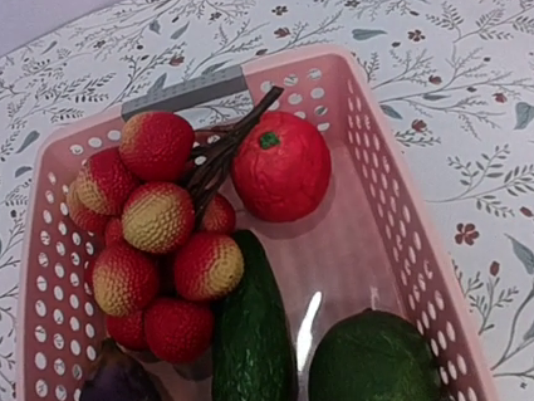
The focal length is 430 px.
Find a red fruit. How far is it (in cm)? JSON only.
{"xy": [283, 162], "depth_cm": 23.4}
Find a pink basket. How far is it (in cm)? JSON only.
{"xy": [368, 250], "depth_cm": 26.3}
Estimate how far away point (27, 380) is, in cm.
17.1
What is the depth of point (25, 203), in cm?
33.7
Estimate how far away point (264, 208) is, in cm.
25.1
